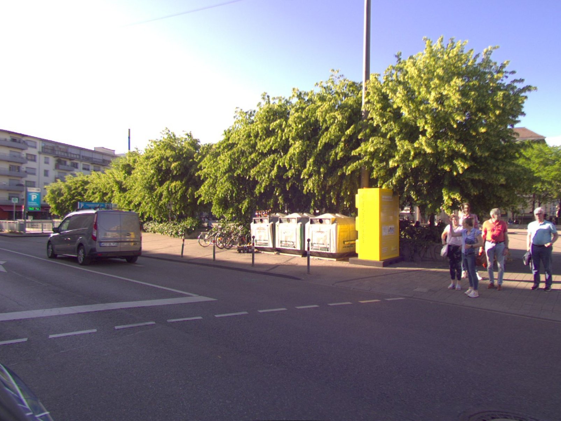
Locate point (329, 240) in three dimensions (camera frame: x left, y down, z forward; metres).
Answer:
(-1.71, 1.00, 12.21)

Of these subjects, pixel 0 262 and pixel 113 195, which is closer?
pixel 0 262

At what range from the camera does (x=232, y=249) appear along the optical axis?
17.4 m

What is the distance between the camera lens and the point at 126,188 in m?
36.6

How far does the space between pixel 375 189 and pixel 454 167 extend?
3584 mm

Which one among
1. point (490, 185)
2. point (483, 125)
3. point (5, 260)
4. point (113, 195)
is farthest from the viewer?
point (113, 195)

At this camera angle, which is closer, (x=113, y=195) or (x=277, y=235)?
(x=277, y=235)

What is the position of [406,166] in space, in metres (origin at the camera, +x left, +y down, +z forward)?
(-3.94, -1.33, 10.77)

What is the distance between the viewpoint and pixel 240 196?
18002 millimetres

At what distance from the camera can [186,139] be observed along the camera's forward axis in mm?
26122

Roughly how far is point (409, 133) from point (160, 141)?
19542 millimetres

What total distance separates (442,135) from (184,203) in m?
18.3

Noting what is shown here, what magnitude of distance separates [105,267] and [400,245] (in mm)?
9703

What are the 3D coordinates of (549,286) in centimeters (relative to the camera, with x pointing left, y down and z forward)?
(-604, 165, 768)

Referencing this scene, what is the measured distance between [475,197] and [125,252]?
37.1ft

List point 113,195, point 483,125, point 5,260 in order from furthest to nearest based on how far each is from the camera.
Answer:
point 113,195 → point 5,260 → point 483,125

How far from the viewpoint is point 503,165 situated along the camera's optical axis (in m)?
9.95

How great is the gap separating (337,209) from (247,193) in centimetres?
543

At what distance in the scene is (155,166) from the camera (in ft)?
83.1

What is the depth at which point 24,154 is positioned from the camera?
74.9 meters

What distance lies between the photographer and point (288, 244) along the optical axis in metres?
13.6

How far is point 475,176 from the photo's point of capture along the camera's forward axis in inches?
391

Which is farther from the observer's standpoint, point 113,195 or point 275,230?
point 113,195
